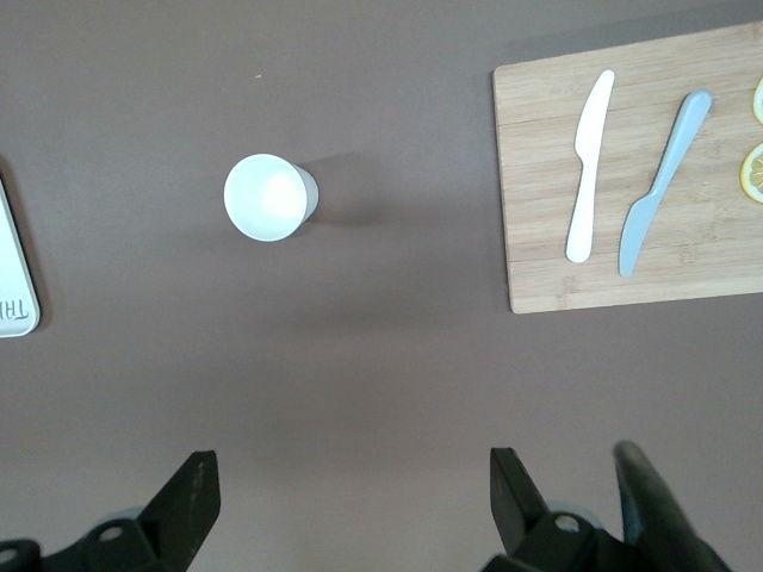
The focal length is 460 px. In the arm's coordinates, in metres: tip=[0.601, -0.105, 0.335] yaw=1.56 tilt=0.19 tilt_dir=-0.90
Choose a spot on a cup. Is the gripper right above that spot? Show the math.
Cup: at (271, 196)
Going straight down, the gripper lands at: (416, 272)
Error right in the picture ~ -0.148 m
Error up in the picture ~ 0.079 m
Picture right, in the arm's axes = (cos(yaw), sin(yaw)) = (cos(1.56), sin(1.56)) = (0.011, 1.000)
Picture up, in the arm's axes = (-sin(yaw), cos(yaw)) = (-1.000, 0.011)
Move = error right * picture right + error up * picture up = -0.148 * (0.011, 1.000) + 0.079 * (-1.000, 0.011) = (-0.081, -0.147) m
New position = tip + move = (0.601, -0.105) + (-0.081, -0.147) = (0.520, -0.252) m
Length of the move = sqrt((-0.081)**2 + (-0.147)**2) = 0.168 m
Lined up (within 0.02 m)? 0.168 >= 0.02, so no
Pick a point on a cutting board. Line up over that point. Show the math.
Cutting board: at (703, 244)
Going straight down, the gripper lands at: (416, 272)
Error right in the picture ~ 0.272 m
Error up in the picture ~ 0.034 m
Picture right, in the arm's axes = (cos(yaw), sin(yaw)) = (cos(1.56), sin(1.56)) = (0.011, 1.000)
Picture up, in the arm's axes = (-sin(yaw), cos(yaw)) = (-1.000, 0.011)
Move = error right * picture right + error up * picture up = 0.272 * (0.011, 1.000) + 0.034 * (-1.000, 0.011) = (-0.031, 0.272) m
New position = tip + move = (0.601, -0.105) + (-0.031, 0.272) = (0.570, 0.167) m
Length of the move = sqrt((-0.031)**2 + 0.272**2) = 0.274 m
Lined up already (within 0.02 m)? 0.274 >= 0.02, so no
